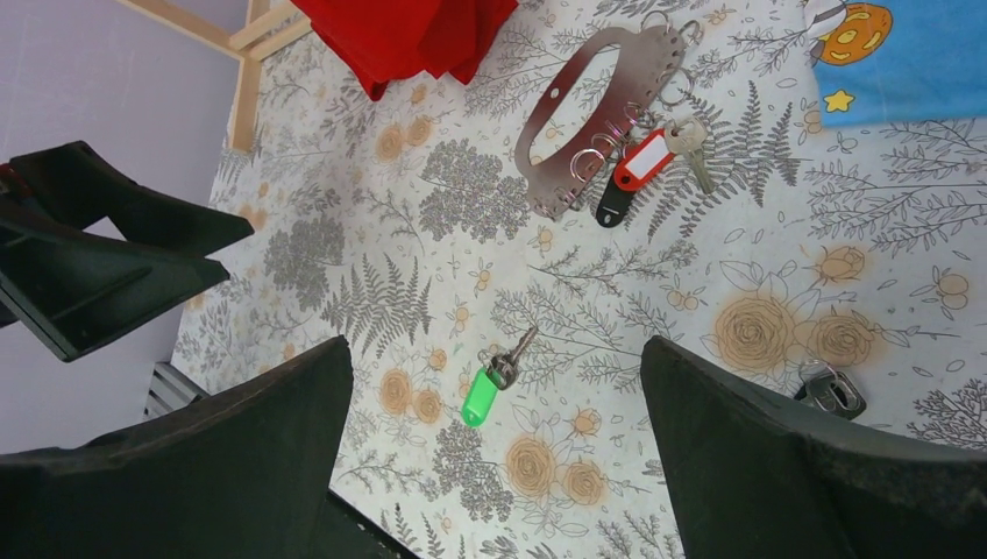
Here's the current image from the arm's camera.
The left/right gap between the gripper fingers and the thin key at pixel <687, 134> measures 12.0 cm right.
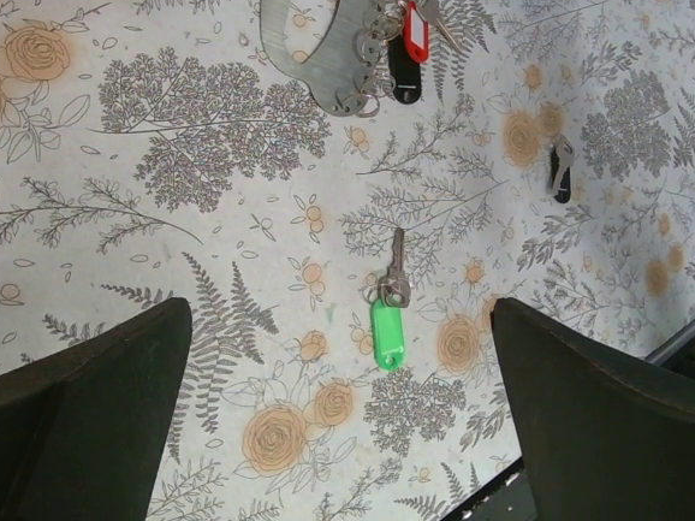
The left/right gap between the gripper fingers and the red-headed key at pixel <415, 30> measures 4.6 cm right.
